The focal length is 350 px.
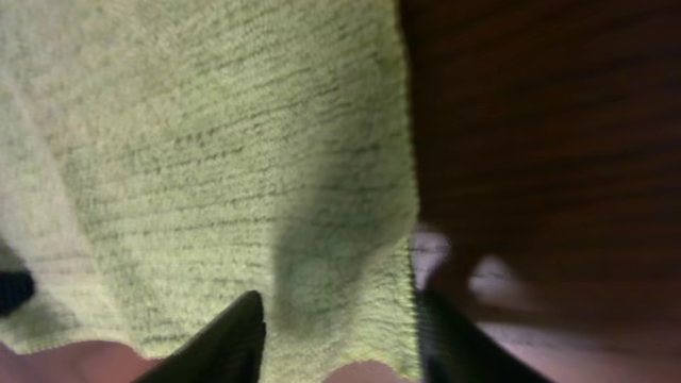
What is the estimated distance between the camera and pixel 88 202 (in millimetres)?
147

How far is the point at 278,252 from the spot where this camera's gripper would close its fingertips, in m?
0.03

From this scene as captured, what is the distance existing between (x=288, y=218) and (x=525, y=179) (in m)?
0.06

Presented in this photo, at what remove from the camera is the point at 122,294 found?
6.26 inches

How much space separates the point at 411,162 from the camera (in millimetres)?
80

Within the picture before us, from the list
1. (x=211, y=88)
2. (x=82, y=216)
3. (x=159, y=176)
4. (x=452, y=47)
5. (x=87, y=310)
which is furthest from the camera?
(x=87, y=310)

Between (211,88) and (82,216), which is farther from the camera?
(82,216)

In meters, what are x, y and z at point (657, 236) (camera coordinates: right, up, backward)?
(0.061, -0.009, -0.066)

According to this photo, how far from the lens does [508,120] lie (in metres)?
0.07

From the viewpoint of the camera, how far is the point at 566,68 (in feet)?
0.20

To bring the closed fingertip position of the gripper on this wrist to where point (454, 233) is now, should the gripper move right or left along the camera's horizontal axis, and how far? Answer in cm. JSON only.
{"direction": "right", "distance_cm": 2.9}

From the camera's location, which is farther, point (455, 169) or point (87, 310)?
point (87, 310)

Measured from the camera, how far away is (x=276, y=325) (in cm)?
11.6

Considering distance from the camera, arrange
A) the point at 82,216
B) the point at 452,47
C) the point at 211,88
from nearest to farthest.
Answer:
the point at 452,47
the point at 211,88
the point at 82,216

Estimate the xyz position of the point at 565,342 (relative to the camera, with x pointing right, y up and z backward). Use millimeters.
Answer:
(54, -36, -82)

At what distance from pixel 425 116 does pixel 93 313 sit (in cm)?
19.7

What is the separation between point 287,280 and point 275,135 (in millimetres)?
45

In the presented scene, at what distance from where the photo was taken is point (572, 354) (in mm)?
82

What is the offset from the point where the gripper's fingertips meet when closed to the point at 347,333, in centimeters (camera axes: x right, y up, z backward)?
(0.3, -0.8, -0.9)

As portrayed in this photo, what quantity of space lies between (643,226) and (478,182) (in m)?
0.03

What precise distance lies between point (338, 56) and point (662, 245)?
75 millimetres

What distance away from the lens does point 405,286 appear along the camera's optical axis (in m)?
0.09

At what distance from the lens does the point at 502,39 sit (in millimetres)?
65

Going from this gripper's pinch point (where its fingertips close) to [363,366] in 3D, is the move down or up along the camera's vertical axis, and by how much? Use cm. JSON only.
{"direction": "down", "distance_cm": 2.1}

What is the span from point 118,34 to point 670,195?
142 millimetres

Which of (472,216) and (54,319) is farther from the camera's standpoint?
(54,319)

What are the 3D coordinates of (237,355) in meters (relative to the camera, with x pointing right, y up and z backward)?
(-0.020, -0.034, -0.071)
